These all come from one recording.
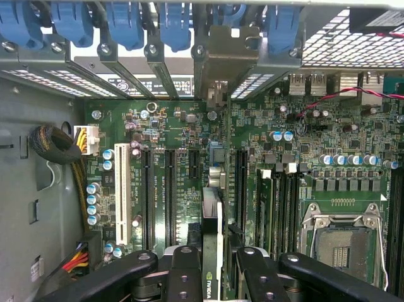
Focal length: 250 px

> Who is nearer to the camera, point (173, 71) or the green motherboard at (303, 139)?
Point (173, 71).
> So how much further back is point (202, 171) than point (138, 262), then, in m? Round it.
Looks like 0.13 m.
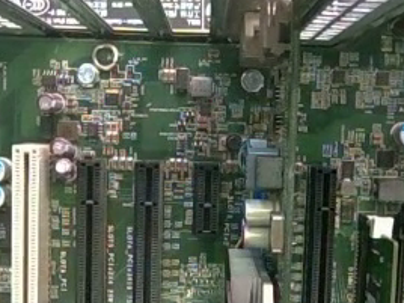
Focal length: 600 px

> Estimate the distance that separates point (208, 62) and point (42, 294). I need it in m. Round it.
~0.10 m
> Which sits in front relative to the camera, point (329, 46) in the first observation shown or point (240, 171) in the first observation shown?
Point (329, 46) in the first observation shown, I think.
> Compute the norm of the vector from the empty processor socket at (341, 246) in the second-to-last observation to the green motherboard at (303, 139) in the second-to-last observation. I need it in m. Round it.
That's roughly 0.11 m.
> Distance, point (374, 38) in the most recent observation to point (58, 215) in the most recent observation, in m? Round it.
0.13 m or so.
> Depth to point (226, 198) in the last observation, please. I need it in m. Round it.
0.21 m.
